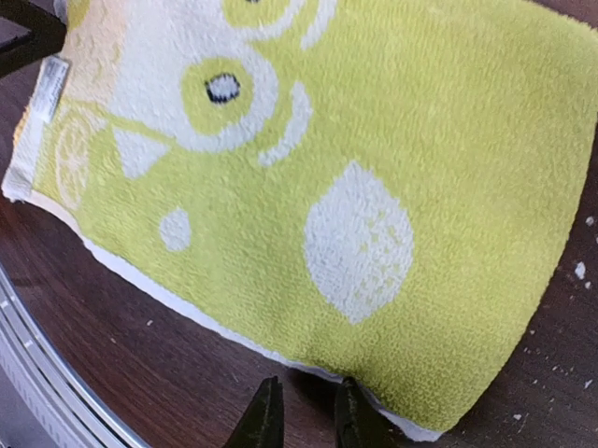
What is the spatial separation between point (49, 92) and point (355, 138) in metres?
0.149

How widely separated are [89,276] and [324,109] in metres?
0.137

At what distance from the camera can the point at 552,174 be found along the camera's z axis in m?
0.063

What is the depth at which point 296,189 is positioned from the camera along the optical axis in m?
0.083

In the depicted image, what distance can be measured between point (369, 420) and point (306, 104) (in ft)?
0.272

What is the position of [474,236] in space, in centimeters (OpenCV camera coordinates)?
(4.3, 0.4, 7.1)

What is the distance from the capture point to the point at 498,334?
72 mm

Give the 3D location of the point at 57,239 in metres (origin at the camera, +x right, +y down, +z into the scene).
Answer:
(-0.138, 0.010, 0.140)

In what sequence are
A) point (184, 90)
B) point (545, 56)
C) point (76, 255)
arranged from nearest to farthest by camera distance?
1. point (545, 56)
2. point (184, 90)
3. point (76, 255)

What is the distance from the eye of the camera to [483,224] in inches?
2.77

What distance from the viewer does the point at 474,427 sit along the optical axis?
83mm

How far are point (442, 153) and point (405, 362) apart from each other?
5.7 cm

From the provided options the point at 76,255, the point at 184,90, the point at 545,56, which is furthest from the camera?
the point at 76,255

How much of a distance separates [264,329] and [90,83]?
0.398 ft

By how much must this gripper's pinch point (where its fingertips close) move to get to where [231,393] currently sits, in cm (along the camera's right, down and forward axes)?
(-3.0, 1.3, 1.9)

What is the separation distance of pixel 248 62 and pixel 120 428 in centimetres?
20.2

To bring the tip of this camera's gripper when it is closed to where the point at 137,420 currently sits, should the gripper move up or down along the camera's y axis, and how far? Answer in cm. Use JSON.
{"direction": "down", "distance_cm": 5.3}

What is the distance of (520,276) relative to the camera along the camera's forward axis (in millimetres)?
69

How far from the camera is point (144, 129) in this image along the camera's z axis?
9.7cm

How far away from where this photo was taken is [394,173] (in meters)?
0.076

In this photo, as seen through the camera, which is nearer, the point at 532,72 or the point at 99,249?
the point at 532,72

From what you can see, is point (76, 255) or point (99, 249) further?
point (76, 255)

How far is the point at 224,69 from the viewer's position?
8.5 centimetres

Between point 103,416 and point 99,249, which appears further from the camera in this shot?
point 103,416

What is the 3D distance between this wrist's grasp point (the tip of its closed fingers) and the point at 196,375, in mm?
52

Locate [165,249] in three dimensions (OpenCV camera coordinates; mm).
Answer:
(-44, 9, 96)

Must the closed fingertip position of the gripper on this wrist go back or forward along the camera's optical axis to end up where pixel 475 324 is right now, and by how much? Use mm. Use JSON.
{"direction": "back", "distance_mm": 19}
